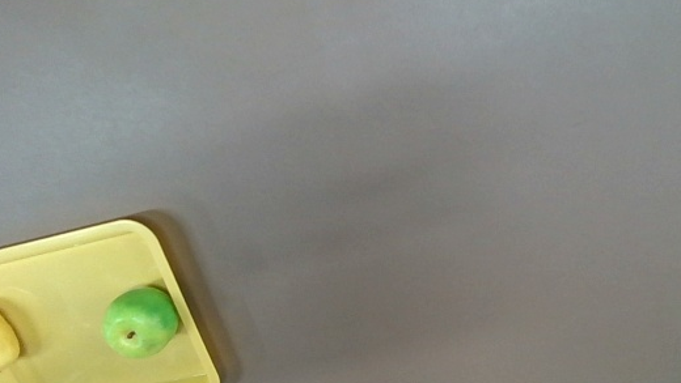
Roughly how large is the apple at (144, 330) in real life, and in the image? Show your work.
True span ≈ 8.1 cm
Endpoints: (124, 293), (156, 353)
Span in pixels = √((156 - 124)² + (353 - 293)²) = 68 px
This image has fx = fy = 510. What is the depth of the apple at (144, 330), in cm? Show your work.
Distance = focal length × true span / span in pixels = 510 × 8.1 / 68 = 60.8 cm
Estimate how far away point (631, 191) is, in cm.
56.6
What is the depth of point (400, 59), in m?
0.535
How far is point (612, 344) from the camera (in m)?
0.634
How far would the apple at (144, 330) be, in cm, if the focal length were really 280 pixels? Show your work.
Distance = focal length × true span / span in pixels = 280 × 8.1 / 68 = 33.4 cm
